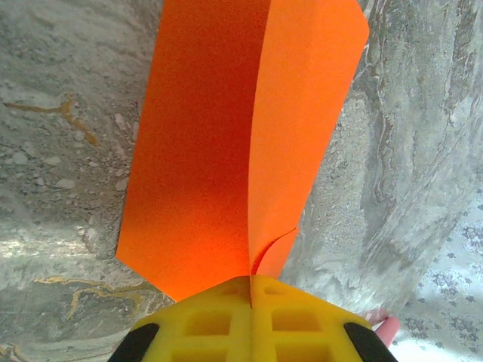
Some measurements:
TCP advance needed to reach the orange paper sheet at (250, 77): 3 cm
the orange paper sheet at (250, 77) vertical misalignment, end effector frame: up 6 cm
